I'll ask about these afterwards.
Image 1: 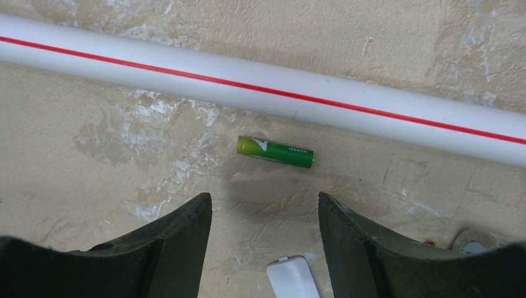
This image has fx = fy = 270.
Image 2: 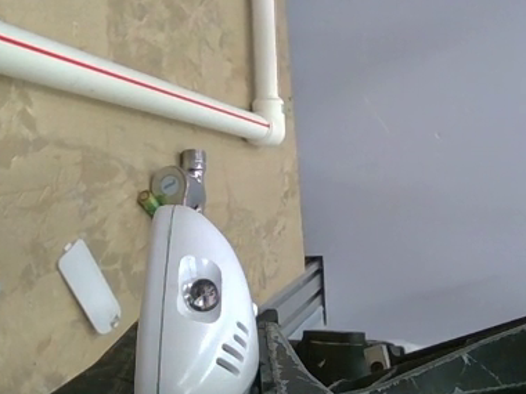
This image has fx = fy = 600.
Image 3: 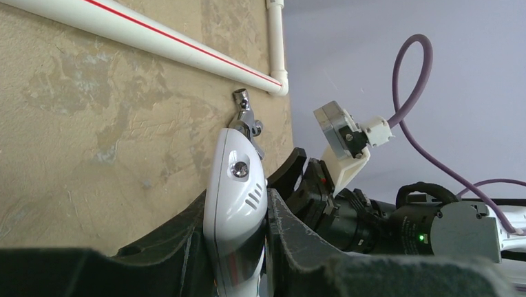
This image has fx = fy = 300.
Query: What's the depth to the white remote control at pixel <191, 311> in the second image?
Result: approx. 9.4 centimetres
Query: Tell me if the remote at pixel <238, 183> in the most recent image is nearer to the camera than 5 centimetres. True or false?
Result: false
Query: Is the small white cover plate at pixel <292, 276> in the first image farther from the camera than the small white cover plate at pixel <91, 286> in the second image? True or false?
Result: false
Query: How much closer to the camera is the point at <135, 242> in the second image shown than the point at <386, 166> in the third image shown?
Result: 31.8 centimetres
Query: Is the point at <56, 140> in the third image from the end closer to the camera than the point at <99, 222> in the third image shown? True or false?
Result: true
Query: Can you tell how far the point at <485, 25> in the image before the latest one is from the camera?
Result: approx. 74.2 centimetres
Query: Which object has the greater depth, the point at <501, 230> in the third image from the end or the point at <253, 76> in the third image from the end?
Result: the point at <501, 230> in the third image from the end
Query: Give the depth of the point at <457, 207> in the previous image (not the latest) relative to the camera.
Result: approx. 77.2 centimetres
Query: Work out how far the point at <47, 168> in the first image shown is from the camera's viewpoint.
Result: approx. 17.7 centimetres
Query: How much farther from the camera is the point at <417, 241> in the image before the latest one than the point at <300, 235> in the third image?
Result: 70.6 centimetres
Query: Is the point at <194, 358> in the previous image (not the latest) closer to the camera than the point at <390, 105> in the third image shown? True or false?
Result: true
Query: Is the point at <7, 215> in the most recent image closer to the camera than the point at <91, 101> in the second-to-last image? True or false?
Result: true
